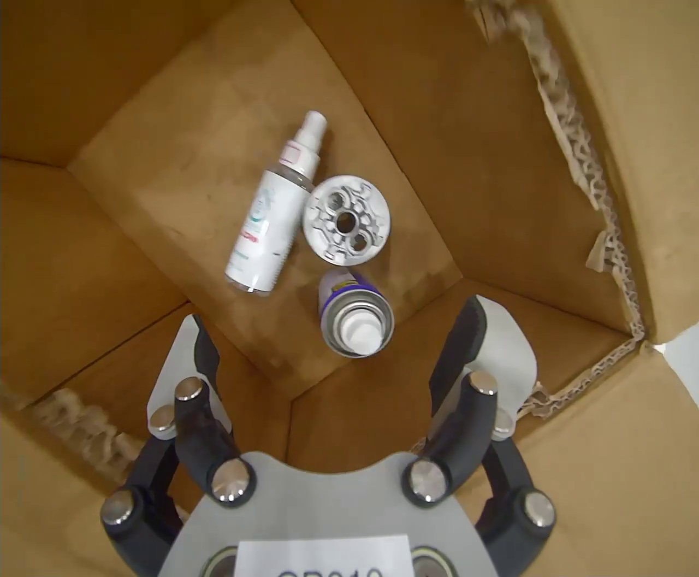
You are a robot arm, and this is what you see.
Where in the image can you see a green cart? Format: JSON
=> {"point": null}
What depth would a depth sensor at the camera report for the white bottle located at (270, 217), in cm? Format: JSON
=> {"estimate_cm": 21.3}
